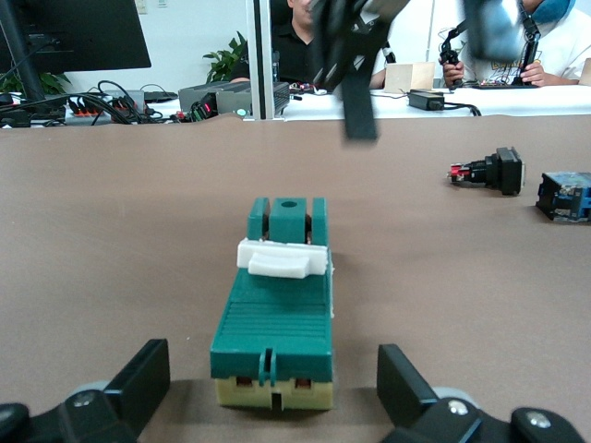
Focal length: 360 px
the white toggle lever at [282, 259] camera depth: 6 inches.
